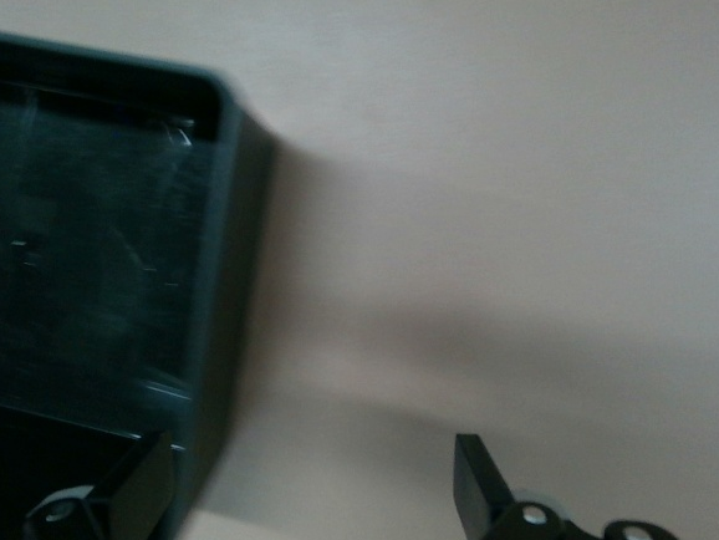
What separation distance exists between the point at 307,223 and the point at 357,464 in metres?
0.16

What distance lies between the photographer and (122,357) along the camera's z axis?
12.38 inches

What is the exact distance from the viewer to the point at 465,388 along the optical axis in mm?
305

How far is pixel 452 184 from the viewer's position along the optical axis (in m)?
0.29

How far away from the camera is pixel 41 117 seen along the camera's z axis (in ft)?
0.99

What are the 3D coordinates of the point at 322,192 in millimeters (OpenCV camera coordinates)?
(-23, -48, 299)

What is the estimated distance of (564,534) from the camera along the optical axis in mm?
101

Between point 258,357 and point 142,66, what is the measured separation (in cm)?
18.3

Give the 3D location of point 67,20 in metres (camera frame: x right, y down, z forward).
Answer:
(-0.186, -0.159, 0.301)

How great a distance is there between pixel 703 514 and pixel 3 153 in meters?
0.50

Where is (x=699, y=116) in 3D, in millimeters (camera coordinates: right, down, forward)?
(192, -87, 273)

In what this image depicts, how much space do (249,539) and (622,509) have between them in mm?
248

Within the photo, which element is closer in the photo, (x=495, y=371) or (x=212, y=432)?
(x=212, y=432)

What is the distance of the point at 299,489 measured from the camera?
0.33 meters

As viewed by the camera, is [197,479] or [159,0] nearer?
[197,479]

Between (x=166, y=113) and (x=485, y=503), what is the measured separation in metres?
0.28

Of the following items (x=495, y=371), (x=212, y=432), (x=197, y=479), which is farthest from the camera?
(x=495, y=371)

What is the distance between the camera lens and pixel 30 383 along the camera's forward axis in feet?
1.06

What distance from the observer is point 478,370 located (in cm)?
30.3

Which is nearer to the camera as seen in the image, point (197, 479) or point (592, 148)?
point (197, 479)

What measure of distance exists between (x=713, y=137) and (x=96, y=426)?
422mm

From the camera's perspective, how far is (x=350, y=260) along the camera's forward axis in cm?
30.2

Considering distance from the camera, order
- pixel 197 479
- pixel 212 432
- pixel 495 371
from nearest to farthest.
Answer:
pixel 197 479
pixel 212 432
pixel 495 371
